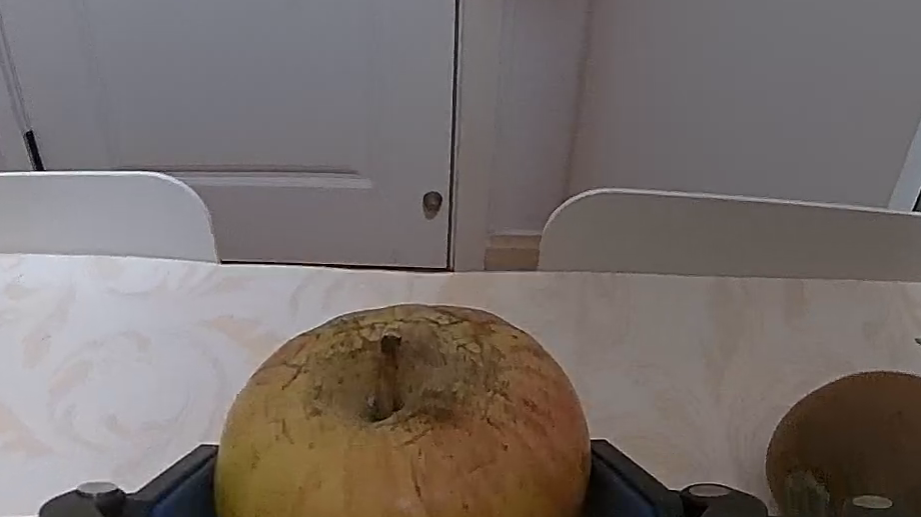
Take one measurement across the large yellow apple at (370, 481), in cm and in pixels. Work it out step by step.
Real size ≈ 6.4 cm
Edge pixels: (214, 478), (586, 487)
Size in pixels = √((586 − 214)² + (487 − 478)²) = 372 px
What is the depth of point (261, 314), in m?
0.228
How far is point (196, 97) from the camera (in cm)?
118.2
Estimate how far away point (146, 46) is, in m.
1.117
